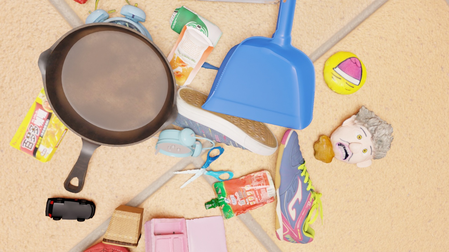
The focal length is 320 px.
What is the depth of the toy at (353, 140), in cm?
69.0
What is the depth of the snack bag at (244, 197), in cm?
68.9
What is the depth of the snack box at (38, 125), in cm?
63.3
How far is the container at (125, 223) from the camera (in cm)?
63.2
